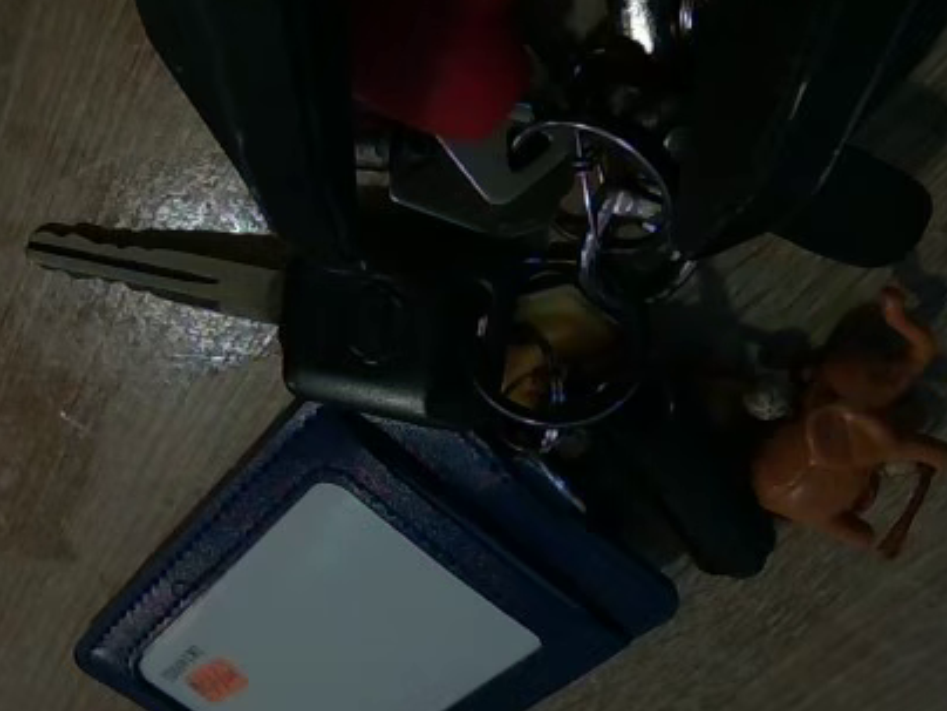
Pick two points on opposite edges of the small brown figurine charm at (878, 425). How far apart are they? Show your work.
True size ≈ 3.2 cm
Edge pixels: (812, 527), (935, 338)
Apparent size = √((935 - 812)² + (527 - 338)²) = 225 px
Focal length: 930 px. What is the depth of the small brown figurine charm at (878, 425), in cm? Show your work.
Depth = focal length × true size / apparent size = 930 × 3.2 / 225 = 13.2 cm
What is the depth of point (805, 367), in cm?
13.9
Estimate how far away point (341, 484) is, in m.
0.15
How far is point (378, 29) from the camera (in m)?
0.10
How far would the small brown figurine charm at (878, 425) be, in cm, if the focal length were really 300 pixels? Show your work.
Depth = focal length × true size / apparent size = 300 × 3.2 / 225 = 4.3 cm
